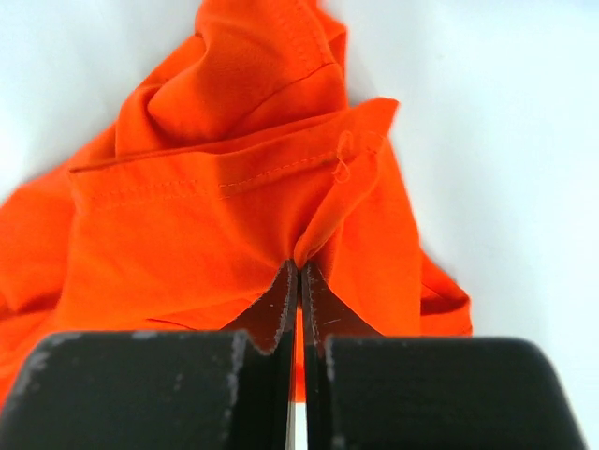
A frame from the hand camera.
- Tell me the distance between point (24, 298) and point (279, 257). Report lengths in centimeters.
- ~17.2 cm
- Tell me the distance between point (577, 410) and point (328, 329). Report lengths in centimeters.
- ~30.1 cm
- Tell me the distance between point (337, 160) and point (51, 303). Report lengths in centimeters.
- ~19.5 cm
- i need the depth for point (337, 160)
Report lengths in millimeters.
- ~154 mm
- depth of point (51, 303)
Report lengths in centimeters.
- ~22.1 cm
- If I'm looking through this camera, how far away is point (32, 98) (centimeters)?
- ~19.3 cm
